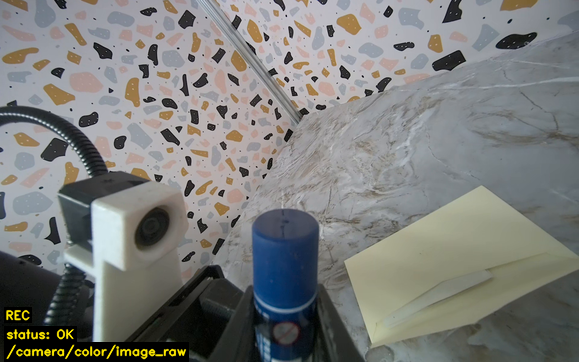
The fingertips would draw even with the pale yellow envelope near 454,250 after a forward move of 12.6 cm.
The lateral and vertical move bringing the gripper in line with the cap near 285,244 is 0.1 cm right and 4.2 cm up.
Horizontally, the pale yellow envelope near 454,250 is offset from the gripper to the right.
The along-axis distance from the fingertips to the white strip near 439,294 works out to 9.4 cm.
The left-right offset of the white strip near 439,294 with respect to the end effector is 18.6 cm right.
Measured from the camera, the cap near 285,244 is 6.3 cm away.
